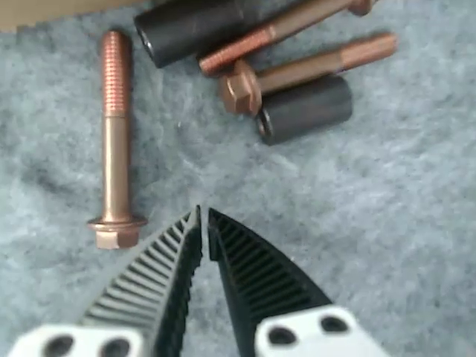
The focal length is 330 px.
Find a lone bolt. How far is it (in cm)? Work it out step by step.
Location: (114, 137)
Opposite edges: (115, 248), (130, 39)
Size in the image = √((130 − 115)² + (248 − 39)²) = 210 px
True size ≈ 7.2 cm
Depth = focal length × true size ÷ size in the image = 330 × 7.2 ÷ 210 = 11.3 cm
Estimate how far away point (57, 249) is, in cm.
12.3
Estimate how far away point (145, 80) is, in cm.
11.8
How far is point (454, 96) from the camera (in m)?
0.128
